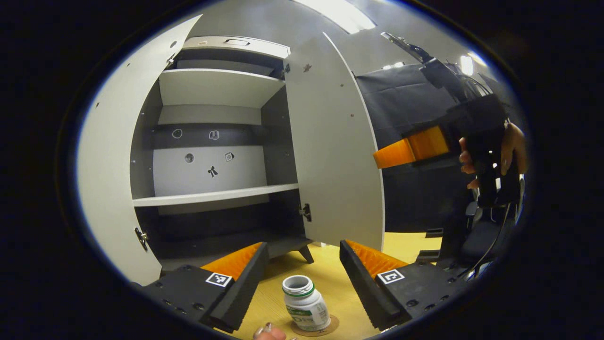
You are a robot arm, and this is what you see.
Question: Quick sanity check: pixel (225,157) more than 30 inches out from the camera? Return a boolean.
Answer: false

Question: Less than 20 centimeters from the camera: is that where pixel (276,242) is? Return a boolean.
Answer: false

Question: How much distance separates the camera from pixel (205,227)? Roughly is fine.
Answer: Depth: 49 centimeters.

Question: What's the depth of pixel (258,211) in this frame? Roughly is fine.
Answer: Roughly 63 centimeters from the viewpoint.

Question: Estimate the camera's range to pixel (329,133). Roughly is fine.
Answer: I'd estimate 34 centimeters.

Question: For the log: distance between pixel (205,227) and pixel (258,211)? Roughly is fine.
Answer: They're about 25 centimeters apart.

